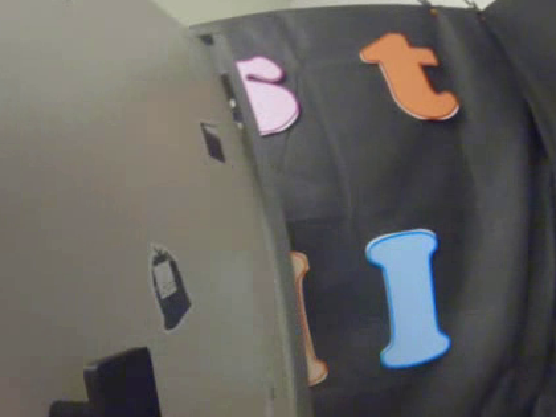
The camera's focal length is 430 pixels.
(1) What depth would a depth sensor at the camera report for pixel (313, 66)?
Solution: Maybe 34.5 inches.
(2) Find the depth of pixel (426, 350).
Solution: I'd estimate 30.3 inches.
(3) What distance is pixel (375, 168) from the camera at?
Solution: About 32.7 inches from the camera.
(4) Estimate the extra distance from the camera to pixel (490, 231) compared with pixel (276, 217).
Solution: That's about 14.1 inches.
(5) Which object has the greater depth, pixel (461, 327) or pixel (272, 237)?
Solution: The more distant is pixel (461, 327).
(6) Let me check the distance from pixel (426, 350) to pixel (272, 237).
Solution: Approximately 20.8 inches.
